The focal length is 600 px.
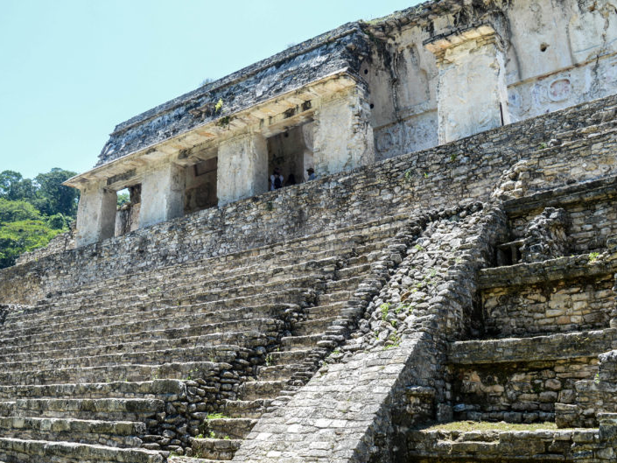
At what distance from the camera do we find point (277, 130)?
14.5 m

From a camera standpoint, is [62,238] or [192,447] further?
[62,238]

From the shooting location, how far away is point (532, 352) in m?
4.91

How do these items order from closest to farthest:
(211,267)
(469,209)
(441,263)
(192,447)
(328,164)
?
(192,447), (441,263), (469,209), (211,267), (328,164)

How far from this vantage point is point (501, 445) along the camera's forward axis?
165 inches

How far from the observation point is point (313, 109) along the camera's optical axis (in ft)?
44.3

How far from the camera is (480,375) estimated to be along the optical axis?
524cm

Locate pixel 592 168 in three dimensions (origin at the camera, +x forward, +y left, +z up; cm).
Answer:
(775, -350, 77)

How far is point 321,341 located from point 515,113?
9.15m

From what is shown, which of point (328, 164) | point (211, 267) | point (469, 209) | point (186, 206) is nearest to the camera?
point (469, 209)

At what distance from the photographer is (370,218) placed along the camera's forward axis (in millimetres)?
10045

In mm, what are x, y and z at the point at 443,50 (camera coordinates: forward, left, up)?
(11871, -2568, 3480)

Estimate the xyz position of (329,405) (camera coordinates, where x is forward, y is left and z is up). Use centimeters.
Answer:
(476, -16, -139)

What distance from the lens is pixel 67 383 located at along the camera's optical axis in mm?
6906

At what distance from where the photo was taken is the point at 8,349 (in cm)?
983

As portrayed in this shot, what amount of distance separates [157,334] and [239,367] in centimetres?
211

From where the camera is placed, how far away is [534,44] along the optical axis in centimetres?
1331

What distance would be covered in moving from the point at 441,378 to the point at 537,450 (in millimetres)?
1228

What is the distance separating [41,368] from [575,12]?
12.2 m

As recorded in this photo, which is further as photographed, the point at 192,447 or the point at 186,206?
the point at 186,206

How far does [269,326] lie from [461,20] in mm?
10459

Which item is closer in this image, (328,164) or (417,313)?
(417,313)

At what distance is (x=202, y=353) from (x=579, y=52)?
1054 cm
